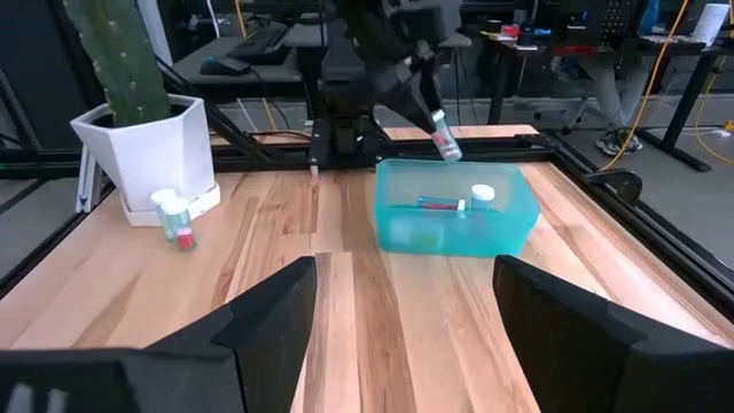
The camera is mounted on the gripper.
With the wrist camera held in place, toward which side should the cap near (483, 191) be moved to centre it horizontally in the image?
Left
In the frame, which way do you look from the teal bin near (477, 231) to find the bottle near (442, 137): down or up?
Up
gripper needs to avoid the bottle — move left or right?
Left
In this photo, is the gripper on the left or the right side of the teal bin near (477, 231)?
Left
